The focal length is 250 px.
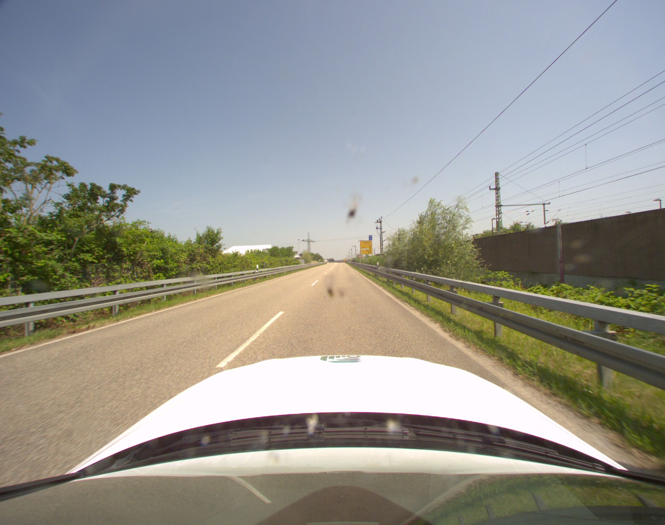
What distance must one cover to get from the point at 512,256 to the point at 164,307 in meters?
17.2

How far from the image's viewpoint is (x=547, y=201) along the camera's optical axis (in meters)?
37.1

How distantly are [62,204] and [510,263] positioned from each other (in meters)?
20.1

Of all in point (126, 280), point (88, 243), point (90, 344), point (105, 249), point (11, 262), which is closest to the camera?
point (90, 344)

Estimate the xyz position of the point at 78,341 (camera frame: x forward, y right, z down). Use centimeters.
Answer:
(485, -504, 155)

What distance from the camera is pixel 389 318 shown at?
20.8 ft

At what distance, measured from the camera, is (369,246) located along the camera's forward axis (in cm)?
4395

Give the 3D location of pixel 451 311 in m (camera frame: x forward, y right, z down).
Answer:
(7.02, 3.22, 1.41)

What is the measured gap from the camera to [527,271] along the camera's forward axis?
1336 centimetres

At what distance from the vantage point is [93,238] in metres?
8.32

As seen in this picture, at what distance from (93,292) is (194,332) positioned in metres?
3.80

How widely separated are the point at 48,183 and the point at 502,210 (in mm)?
44617

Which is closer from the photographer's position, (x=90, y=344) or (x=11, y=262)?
(x=90, y=344)

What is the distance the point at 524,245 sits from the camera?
13.5 m

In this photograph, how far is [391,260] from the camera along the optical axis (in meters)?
22.8

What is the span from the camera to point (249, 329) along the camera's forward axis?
18.0 ft

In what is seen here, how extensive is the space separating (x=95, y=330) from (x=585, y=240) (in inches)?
645

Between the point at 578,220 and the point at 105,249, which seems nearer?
the point at 105,249

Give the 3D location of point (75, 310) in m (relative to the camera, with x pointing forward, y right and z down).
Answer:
(6.01, -6.32, 1.17)

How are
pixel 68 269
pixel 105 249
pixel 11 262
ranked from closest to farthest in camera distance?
pixel 11 262 → pixel 68 269 → pixel 105 249

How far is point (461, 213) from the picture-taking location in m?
15.1

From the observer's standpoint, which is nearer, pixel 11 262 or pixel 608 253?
pixel 11 262

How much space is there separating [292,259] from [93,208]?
3376cm
